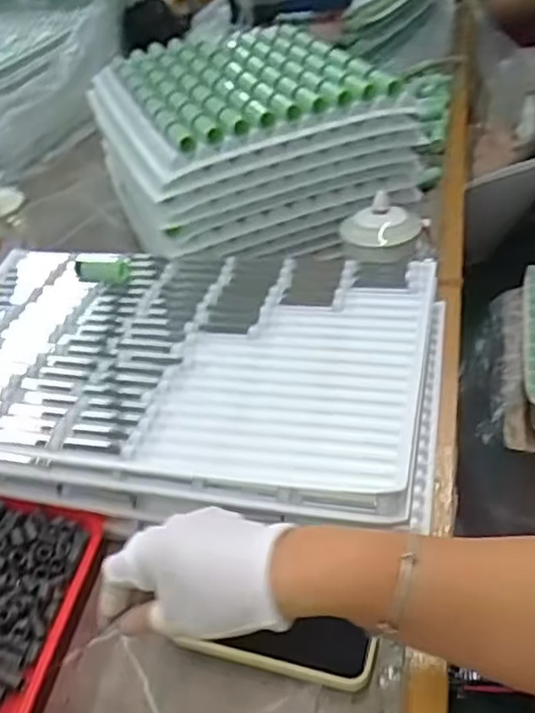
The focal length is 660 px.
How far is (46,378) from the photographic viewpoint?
0.597 metres

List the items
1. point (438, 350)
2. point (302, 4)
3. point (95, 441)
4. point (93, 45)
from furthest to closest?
point (93, 45)
point (302, 4)
point (438, 350)
point (95, 441)

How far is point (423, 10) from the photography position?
5.225 feet

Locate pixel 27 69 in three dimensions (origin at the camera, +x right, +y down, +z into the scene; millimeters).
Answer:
(-421, -499, 1198)

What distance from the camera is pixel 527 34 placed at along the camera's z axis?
2.313 metres

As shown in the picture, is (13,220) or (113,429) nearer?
(113,429)

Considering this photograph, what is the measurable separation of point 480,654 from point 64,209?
100.3 centimetres

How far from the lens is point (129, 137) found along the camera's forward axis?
806 mm

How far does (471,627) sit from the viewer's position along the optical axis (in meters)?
0.348

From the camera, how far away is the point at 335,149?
29.61 inches

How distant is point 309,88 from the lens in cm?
77.0

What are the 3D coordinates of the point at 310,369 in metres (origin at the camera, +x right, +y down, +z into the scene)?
(0.037, 0.012, 0.585)

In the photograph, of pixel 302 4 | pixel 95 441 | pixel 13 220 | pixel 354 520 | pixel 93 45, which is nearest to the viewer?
pixel 354 520

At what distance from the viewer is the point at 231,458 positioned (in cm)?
49.9

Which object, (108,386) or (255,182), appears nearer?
(108,386)

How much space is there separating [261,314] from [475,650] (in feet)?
1.250

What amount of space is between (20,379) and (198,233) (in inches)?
10.23

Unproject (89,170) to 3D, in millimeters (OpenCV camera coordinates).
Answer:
(-325, -336, 1231)

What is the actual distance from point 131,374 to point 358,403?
204mm

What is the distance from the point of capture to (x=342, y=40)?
1.285m

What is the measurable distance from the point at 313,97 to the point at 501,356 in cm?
49.7

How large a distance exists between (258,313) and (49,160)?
2.573 ft
